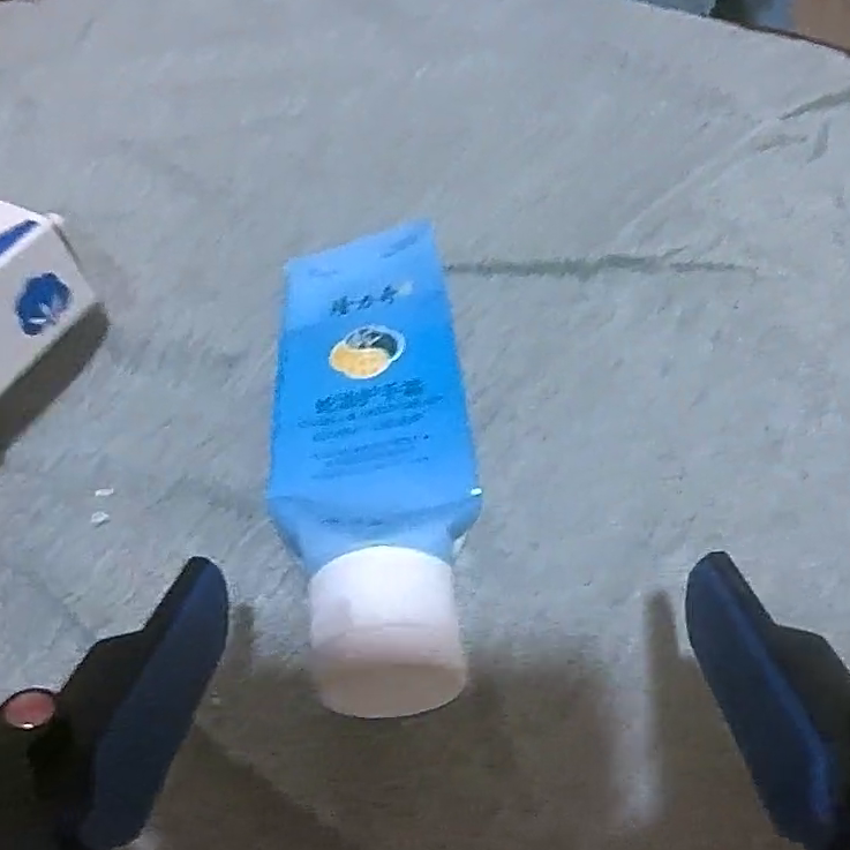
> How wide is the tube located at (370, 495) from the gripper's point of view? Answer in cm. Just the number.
4.6
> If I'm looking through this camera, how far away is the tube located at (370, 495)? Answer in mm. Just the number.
146
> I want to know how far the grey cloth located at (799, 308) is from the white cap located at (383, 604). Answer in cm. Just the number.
13.5
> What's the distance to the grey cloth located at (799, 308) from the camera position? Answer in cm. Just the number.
17.7
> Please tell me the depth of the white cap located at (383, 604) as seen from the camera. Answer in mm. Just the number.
116
